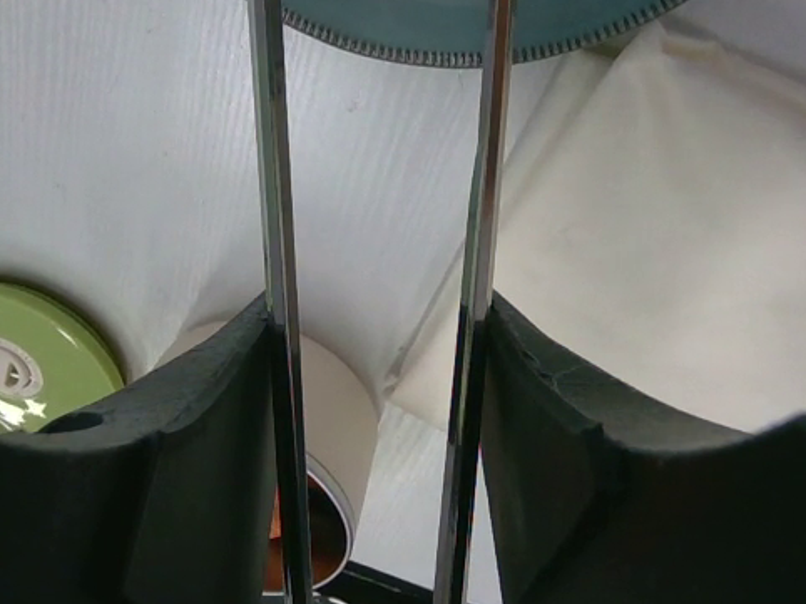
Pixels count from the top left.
Is the strip of image to the left of the lime-green lid @ column 10, row 358 wider than the strip to its right?
Answer:
no
In normalised coordinates running from -1 at the right edge to +1 at the left edge, is the lime-green lid @ column 10, row 358's horizontal coordinate negative or positive?
Answer:
positive
